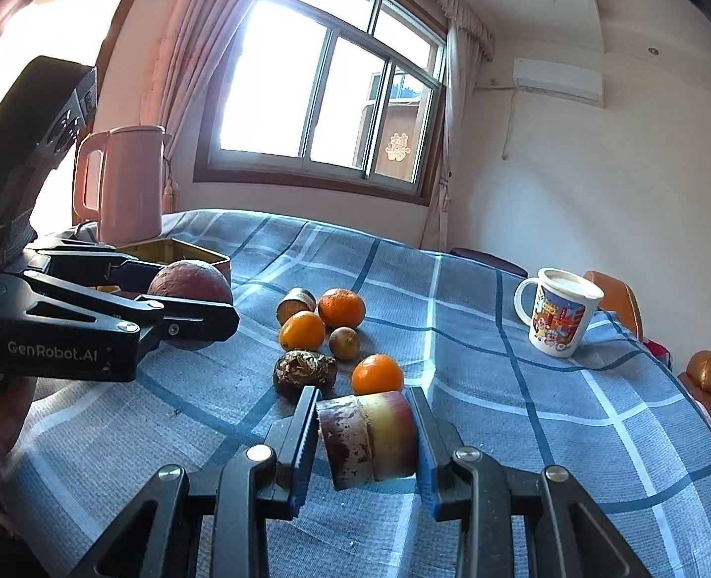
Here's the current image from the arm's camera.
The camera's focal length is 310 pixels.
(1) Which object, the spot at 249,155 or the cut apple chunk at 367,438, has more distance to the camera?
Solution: spot at 249,155
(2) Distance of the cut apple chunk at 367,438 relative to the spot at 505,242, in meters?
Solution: 2.55
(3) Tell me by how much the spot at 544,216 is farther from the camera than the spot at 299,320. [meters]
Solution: 1.77
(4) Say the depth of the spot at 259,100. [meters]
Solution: 1.24
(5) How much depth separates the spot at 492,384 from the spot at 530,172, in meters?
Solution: 1.78
